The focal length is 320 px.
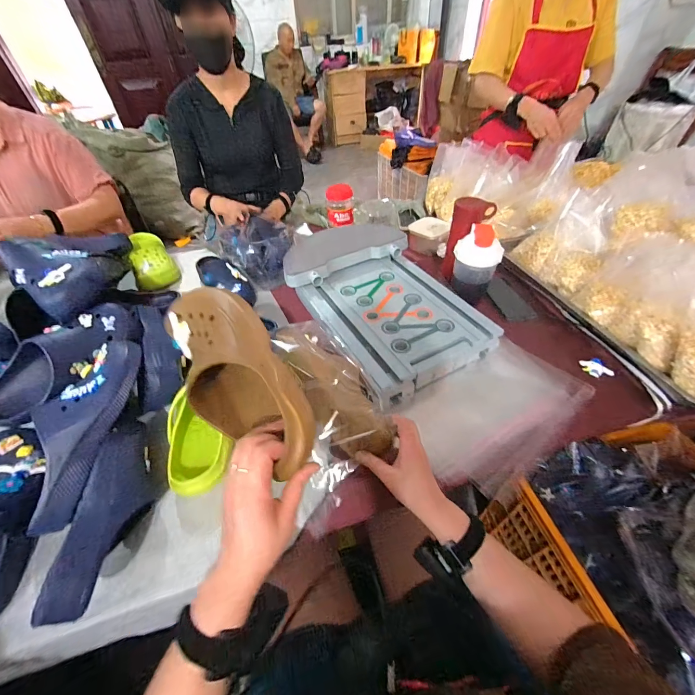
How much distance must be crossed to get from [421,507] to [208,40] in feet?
4.168

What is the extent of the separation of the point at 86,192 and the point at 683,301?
5.263ft

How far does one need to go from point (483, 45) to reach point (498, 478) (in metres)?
1.384

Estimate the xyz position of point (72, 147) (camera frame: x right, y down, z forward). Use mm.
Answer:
(-874, -635, 1002)

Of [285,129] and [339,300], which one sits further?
[285,129]

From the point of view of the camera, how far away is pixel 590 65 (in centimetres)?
112.7

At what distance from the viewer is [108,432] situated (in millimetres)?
478

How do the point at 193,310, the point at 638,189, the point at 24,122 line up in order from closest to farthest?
the point at 193,310 → the point at 638,189 → the point at 24,122

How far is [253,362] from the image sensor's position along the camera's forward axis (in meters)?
0.343

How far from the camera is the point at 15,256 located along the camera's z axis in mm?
602

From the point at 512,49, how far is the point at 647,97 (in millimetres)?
1552

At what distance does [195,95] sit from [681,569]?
1670mm

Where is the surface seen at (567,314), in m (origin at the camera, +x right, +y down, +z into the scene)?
(0.509, -0.076, 0.729)

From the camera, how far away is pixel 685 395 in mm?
550

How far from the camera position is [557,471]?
0.728m

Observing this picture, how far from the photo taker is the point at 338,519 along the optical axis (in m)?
0.446

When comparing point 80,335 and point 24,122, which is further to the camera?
point 24,122

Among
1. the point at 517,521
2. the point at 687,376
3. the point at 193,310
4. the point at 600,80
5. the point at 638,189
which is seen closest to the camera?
the point at 193,310

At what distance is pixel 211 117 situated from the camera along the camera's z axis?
3.536 ft

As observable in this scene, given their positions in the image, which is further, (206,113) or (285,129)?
(285,129)

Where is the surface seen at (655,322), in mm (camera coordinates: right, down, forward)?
(557, -45, 571)

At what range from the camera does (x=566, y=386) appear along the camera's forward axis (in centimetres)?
58.2

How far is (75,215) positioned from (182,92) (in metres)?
0.526
